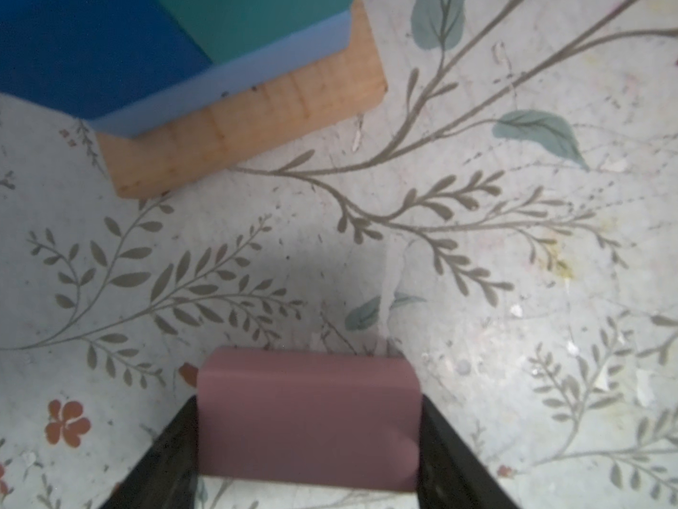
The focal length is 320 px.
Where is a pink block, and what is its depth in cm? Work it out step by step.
Pixel: (301, 418)
Endpoints: (198, 412), (418, 426)
Size in the image = √((418 - 198)² + (426 - 412)²) = 220 px
Actual size ≈ 5.8 cm
Distance from the camera = focal length · actual size / size in the image = 320 · 5.8 / 220 = 8.4 cm
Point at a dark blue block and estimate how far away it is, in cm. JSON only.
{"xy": [34, 20], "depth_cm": 4.0}
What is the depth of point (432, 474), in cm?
7.9
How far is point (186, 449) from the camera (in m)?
0.081
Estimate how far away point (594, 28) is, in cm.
8.6
